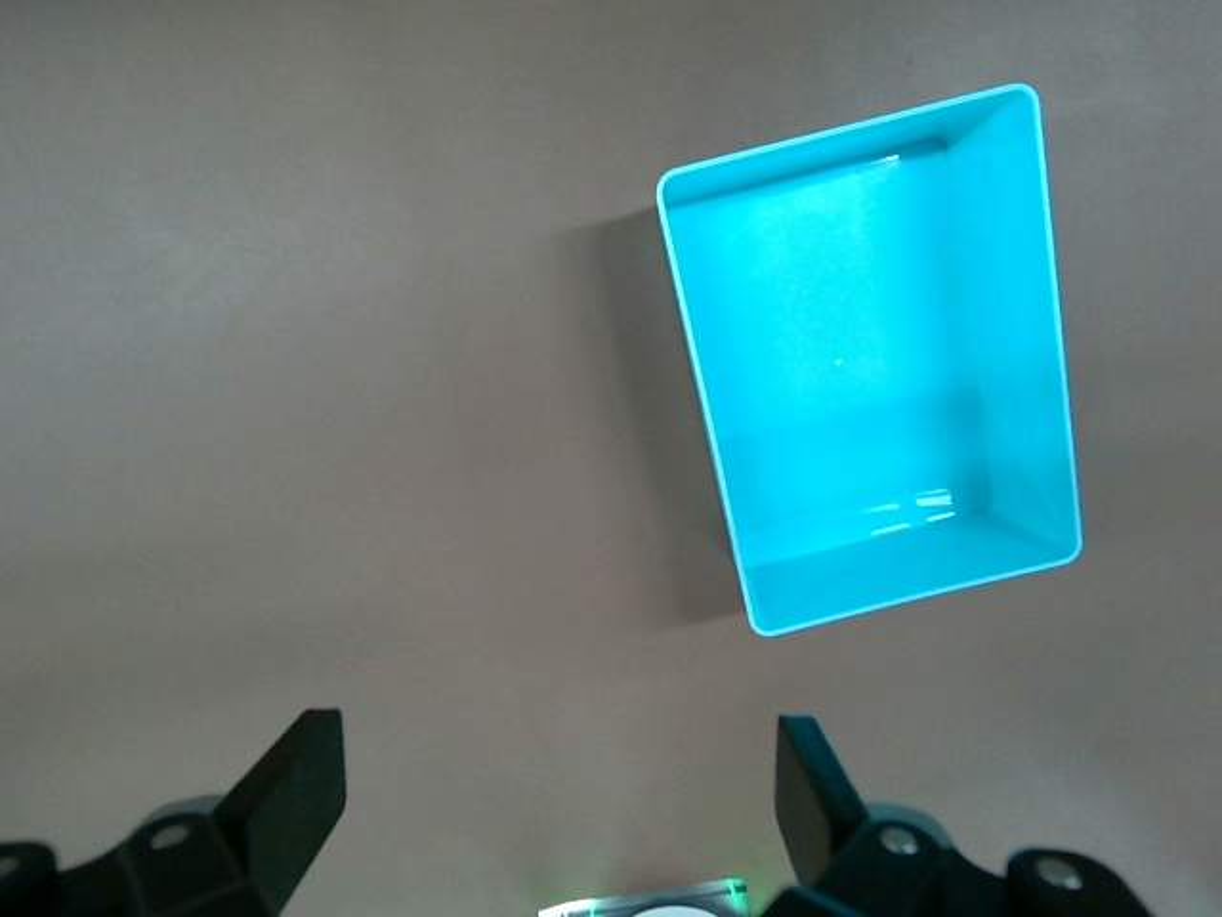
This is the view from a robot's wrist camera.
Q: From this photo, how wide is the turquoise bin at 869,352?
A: 25.1 cm
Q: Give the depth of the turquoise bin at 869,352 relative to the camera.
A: 58.0 cm
